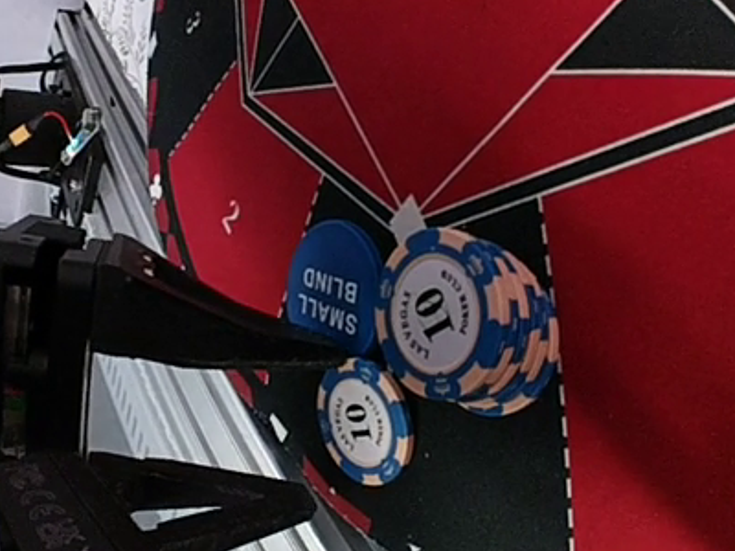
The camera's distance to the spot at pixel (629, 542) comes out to 12.4 centimetres.
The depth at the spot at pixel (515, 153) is 14.9 centimetres.
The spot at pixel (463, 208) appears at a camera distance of 16.2 centimetres.
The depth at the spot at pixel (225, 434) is 26.7 centimetres.
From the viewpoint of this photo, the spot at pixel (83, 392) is 13.8 centimetres away.
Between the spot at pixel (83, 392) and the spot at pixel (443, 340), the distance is 8.6 centimetres.
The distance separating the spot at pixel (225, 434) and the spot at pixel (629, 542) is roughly 18.8 centimetres.
